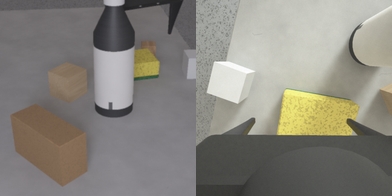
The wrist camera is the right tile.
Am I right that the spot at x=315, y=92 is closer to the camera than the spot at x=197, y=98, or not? yes
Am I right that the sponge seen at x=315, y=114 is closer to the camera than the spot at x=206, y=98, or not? yes
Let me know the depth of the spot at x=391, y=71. approx. 226 millimetres
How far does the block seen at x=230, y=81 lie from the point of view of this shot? approx. 190 millimetres
